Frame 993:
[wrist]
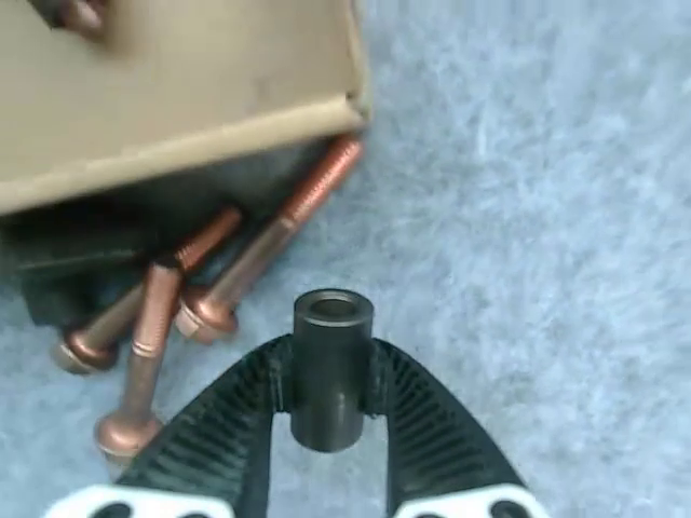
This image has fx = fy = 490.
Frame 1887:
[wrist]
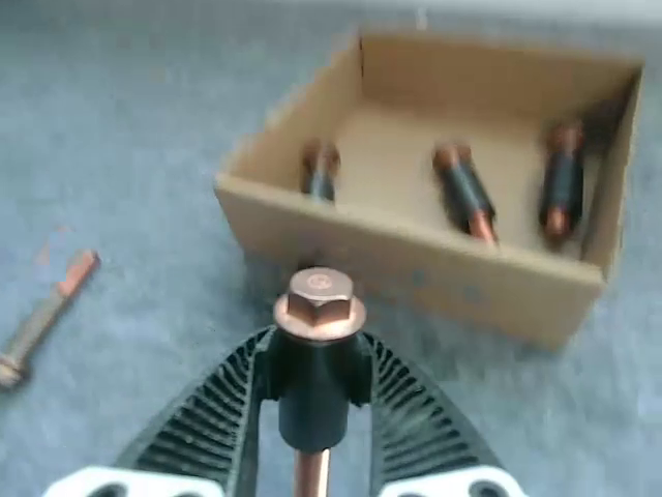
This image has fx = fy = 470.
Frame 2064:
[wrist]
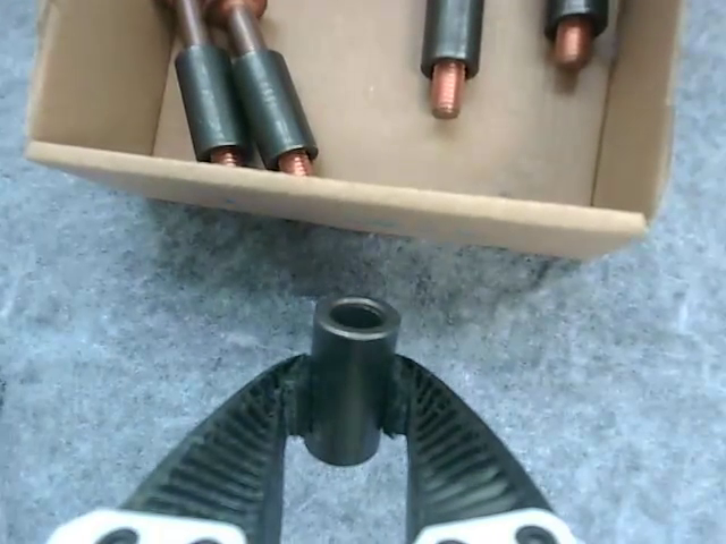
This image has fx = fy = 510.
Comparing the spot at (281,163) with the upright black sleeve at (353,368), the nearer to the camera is the upright black sleeve at (353,368).
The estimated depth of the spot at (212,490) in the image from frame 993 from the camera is three inches.
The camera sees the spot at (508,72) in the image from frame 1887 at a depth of ten inches.
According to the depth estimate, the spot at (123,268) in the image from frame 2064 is seven inches from the camera.
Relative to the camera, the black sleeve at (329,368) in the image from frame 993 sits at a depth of four inches.
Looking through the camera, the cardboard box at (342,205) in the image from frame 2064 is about five inches away.
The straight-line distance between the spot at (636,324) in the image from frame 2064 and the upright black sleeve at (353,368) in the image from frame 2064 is four inches.
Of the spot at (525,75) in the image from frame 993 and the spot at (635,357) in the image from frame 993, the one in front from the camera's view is the spot at (525,75) in the image from frame 993.
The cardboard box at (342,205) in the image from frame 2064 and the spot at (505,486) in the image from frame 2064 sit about three inches from each other.
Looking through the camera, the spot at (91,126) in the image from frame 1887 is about thirteen inches away.
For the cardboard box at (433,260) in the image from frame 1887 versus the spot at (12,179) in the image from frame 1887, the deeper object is the spot at (12,179) in the image from frame 1887.
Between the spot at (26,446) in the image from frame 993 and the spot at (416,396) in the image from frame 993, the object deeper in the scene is the spot at (26,446) in the image from frame 993.
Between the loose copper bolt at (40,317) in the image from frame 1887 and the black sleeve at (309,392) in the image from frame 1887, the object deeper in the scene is the loose copper bolt.
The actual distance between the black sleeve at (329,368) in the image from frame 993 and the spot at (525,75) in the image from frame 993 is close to four inches.
